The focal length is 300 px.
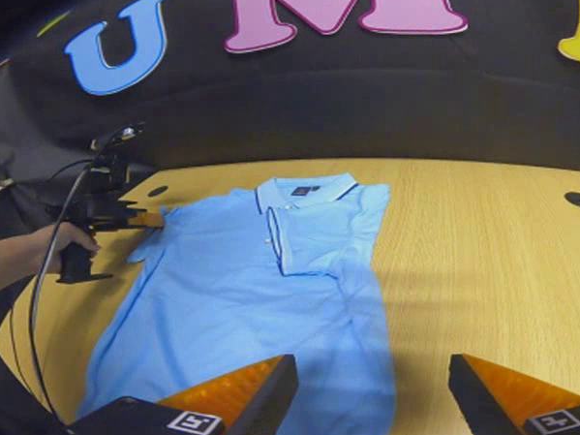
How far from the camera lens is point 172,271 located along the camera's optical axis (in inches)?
15.97

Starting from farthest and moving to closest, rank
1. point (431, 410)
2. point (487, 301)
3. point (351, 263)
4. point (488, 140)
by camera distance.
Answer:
point (488, 140), point (351, 263), point (487, 301), point (431, 410)

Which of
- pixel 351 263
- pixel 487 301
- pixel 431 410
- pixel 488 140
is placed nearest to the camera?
pixel 431 410

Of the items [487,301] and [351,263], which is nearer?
[487,301]

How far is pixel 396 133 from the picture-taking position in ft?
1.73

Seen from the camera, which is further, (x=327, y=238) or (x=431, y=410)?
(x=327, y=238)

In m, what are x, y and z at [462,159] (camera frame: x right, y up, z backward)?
(0.335, 0.146, -0.509)

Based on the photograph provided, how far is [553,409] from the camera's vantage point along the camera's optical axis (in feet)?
0.14

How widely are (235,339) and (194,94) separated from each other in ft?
1.92

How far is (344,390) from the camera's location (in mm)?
201

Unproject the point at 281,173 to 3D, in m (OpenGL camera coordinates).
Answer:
(-0.022, 0.103, -0.609)

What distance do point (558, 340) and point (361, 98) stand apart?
52.2 cm

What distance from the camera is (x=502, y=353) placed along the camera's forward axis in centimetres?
18.2

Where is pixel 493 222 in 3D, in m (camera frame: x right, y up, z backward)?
(0.280, 0.000, -0.339)

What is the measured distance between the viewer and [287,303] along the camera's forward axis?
1.003 ft

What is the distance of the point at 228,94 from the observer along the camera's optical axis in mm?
565

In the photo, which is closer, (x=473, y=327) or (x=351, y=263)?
(x=473, y=327)

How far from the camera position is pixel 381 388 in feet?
0.64

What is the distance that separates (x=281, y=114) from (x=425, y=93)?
0.29m

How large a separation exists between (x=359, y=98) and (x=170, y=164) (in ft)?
1.96

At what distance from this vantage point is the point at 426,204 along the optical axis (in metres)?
0.41

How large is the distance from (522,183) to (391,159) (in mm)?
269

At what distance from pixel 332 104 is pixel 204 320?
0.47 m
